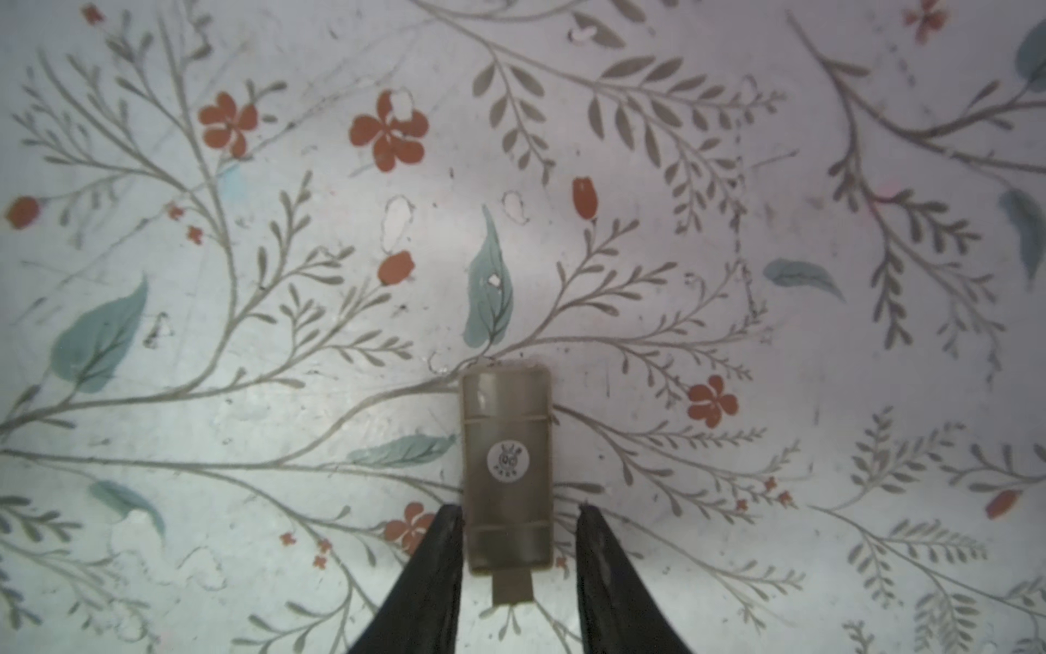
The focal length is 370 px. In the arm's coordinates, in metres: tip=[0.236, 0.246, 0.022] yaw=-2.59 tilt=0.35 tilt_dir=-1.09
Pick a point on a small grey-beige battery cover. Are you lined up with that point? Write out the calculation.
Small grey-beige battery cover: at (506, 396)
Where the gripper would land: (514, 518)
Gap right in the image ≈ -0.002 m
Gap up in the image ≈ 0.031 m
Image right, in the arm's axes = (cos(yaw), sin(yaw)) = (cos(-2.59), sin(-2.59)) = (-0.852, -0.524)
Image up, in the arm's axes = (-sin(yaw), cos(yaw)) = (0.524, -0.852)
Move = gap right · image right + gap up · image up = -0.002 · (-0.852, -0.524) + 0.031 · (0.524, -0.852) = (0.018, -0.025) m
Goal = tip + move = (0.236, 0.246) + (0.018, -0.025) = (0.254, 0.221) m
Distance to move = √(0.018² + (-0.025)²) = 0.031 m
Lined up (within 0.02 m)? 0.031 ≥ 0.02, so no
